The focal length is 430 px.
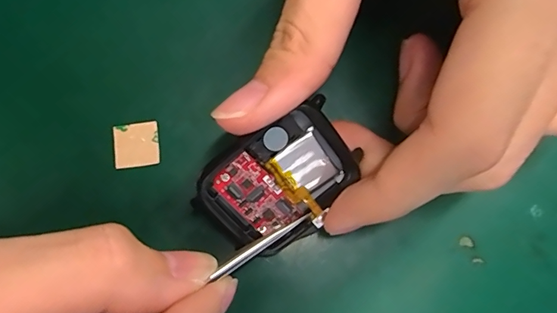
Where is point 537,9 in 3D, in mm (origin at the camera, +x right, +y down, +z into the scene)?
(51, -29, 90)

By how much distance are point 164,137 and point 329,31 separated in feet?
0.220

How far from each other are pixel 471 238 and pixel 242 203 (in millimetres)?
77

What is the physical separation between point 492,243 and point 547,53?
2.90 inches

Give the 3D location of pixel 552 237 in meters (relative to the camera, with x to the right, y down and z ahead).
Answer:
(0.090, 0.027, 0.147)

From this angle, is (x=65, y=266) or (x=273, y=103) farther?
(x=273, y=103)

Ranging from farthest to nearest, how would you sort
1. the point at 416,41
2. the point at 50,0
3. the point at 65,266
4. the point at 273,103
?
the point at 50,0 → the point at 416,41 → the point at 273,103 → the point at 65,266

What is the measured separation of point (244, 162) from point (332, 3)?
0.161ft

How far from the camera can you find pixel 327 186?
0.142 m

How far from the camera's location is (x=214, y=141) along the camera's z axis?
0.147m

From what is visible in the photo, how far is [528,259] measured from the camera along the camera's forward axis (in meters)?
0.145

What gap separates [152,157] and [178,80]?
0.096 ft

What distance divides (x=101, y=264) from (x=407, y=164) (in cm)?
7.6

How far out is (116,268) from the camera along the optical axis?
0.310 feet

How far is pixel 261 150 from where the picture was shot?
12.5 cm

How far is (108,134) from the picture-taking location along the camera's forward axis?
0.482 feet

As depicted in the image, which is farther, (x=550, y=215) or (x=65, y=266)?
(x=550, y=215)

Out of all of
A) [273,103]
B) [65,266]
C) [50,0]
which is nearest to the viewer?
[65,266]

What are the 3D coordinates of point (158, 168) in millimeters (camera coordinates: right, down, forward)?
(-42, 4, 146)

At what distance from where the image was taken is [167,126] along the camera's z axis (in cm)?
14.8

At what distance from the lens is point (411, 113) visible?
141 millimetres

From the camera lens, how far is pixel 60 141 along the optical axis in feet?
0.474

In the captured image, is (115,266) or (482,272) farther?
(482,272)
